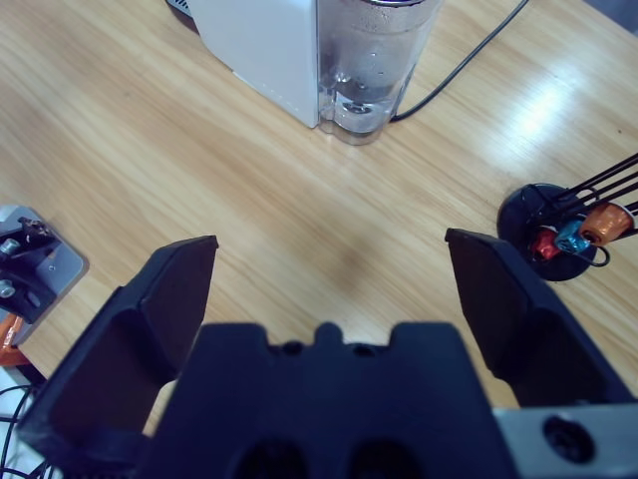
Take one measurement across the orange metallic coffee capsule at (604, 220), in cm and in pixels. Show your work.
Actual size ≈ 2.9 cm
Endpoints: (595, 207), (616, 238)
Size in pixels = √((616 - 595)² + (238 - 207)²) = 37 px
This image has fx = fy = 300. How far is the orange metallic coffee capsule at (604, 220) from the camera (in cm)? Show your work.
Depth = focal length · actual size / size in pixels = 300 · 2.9 / 37 = 23.5 cm
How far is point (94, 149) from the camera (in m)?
0.338
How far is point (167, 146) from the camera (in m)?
0.342
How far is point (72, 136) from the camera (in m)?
0.340
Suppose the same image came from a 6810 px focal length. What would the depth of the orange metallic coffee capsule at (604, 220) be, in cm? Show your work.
Depth = focal length · actual size / size in pixels = 6810 · 2.9 / 37 = 533.8 cm
